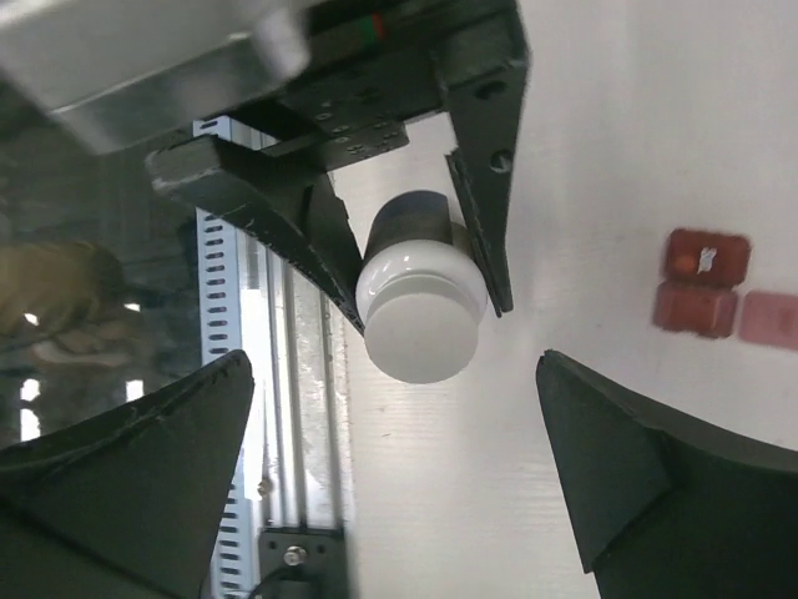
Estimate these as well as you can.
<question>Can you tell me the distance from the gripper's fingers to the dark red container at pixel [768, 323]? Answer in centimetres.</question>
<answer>approximately 21.7 centimetres</answer>
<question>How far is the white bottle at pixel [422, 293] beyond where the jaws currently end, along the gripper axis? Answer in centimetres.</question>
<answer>approximately 2.2 centimetres</answer>
